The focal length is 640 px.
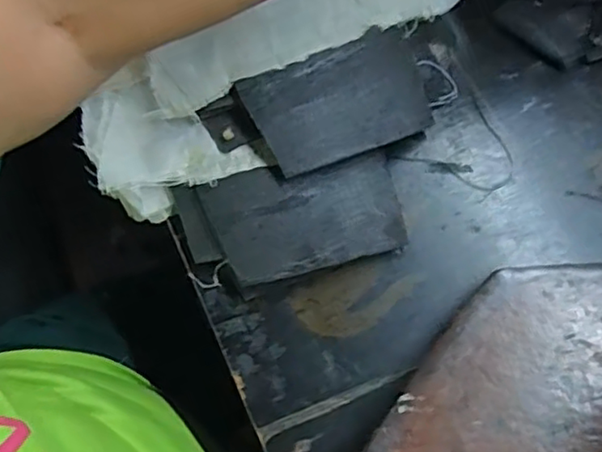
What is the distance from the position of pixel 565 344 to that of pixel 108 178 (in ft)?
0.883

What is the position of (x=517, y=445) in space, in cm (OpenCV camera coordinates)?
(11.0, 11.2, 32.7)

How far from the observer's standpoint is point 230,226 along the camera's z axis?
0.367 m

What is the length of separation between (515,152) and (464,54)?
0.072 m

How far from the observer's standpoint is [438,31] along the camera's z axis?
41.6 cm

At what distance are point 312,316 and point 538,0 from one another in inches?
9.73

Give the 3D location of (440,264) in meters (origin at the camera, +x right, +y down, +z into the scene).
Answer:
(0.082, 0.023, 0.379)

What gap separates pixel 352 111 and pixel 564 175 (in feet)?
0.445

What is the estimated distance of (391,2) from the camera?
0.383m

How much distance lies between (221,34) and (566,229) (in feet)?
0.754

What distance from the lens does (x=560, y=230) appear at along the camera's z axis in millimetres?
379

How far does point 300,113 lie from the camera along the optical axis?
35.7 cm

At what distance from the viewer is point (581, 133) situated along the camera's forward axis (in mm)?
397

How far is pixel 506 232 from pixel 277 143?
5.73 inches

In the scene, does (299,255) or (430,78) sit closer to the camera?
(299,255)

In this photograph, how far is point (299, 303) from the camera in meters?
0.374

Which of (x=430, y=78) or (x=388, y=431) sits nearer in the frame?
(x=388, y=431)

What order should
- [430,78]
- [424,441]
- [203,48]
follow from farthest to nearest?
1. [430,78]
2. [203,48]
3. [424,441]

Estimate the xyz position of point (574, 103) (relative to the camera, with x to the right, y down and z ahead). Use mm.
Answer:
(169, -76, 401)

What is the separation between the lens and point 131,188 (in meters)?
0.366

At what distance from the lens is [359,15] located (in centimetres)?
37.5

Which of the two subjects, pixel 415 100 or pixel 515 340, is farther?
pixel 415 100

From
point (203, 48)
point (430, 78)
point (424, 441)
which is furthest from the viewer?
point (430, 78)
